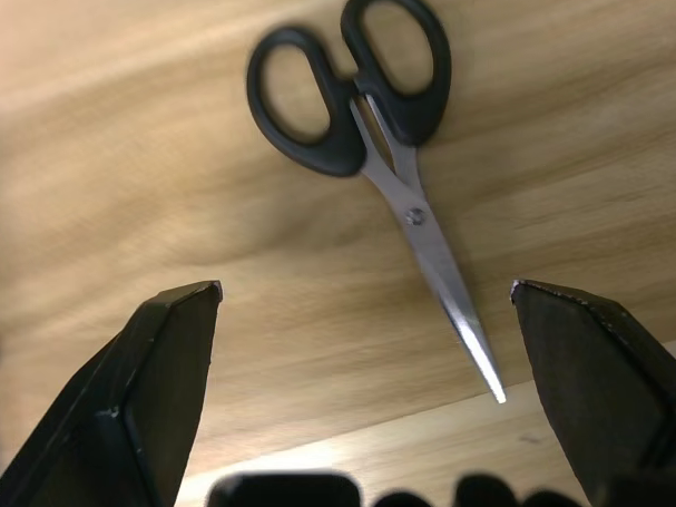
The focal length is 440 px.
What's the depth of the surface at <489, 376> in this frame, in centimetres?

I'd estimate 13 centimetres.

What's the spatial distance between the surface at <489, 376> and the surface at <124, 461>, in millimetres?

Close to 106 millimetres.

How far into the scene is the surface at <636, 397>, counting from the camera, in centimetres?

About 7 centimetres.

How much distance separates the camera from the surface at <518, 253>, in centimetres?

Maybe 14 centimetres.

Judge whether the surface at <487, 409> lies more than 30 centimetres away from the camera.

no

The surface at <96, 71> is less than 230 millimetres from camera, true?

yes

